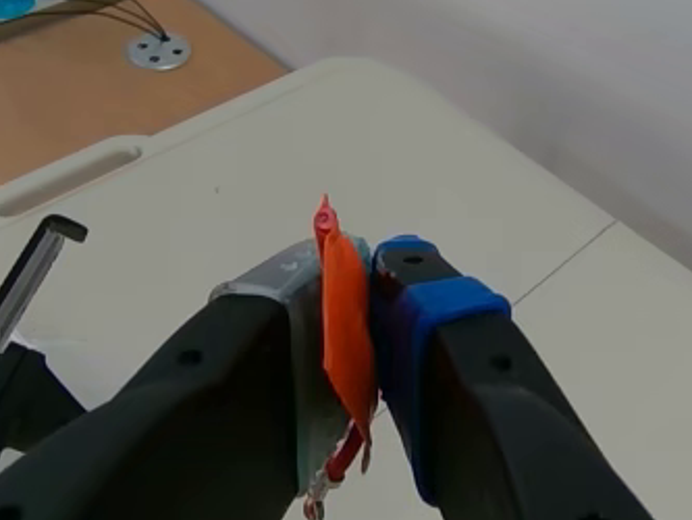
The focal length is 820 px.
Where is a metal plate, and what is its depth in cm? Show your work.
Position in the image: (148, 53)
Edges: (127, 52), (190, 52)
Size in pixels = 190 − 127 = 63 px
True size ≈ 7.3 cm
Distance from the camera = focal length × true size ÷ size in pixels = 820 × 7.3 ÷ 63 = 95.0 cm
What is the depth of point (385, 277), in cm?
11.3
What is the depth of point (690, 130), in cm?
68.1
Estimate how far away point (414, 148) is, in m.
0.62
